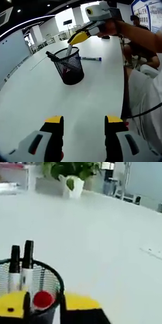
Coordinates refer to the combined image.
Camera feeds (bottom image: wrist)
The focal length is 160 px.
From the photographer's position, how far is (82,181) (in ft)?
3.02

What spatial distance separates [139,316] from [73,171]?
787 millimetres

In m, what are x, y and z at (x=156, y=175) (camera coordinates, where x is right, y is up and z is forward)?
(0.613, 0.485, 1.107)

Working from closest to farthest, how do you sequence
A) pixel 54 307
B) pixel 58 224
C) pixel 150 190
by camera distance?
pixel 54 307 < pixel 58 224 < pixel 150 190

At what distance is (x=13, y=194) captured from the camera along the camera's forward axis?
83.1 cm

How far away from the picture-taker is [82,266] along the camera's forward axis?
14.15 inches

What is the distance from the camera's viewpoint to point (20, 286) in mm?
171

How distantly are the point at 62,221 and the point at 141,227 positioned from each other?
0.33 meters

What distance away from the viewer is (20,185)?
1.02 metres

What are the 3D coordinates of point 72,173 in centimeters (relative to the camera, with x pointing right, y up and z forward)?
(-3.8, 38.2, 84.3)

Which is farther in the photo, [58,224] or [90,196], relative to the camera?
[90,196]

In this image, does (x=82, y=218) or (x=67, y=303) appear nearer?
(x=67, y=303)

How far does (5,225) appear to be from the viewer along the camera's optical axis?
471mm

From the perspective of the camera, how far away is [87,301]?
0.10m

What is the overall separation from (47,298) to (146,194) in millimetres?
1302

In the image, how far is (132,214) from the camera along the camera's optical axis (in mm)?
809

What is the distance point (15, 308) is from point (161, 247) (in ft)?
1.72
